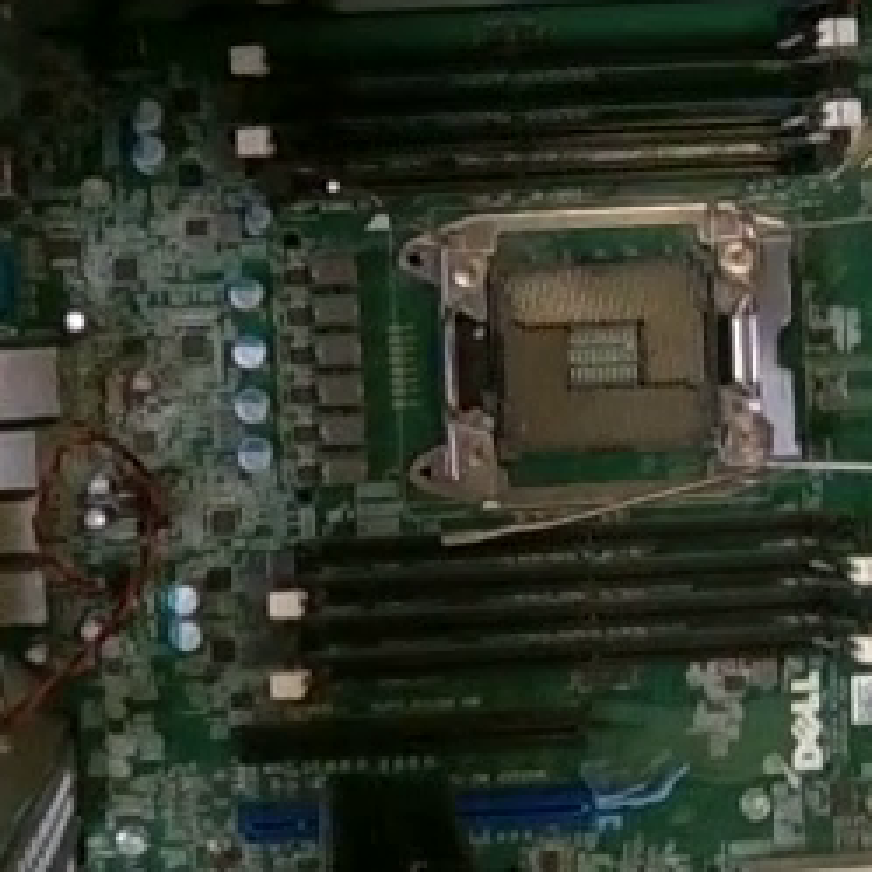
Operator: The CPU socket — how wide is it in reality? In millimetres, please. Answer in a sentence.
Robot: The real width of the CPU socket is roughly 84 mm.
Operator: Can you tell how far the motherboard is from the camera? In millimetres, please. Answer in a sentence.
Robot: The camera is separated from the motherboard by 354 mm.
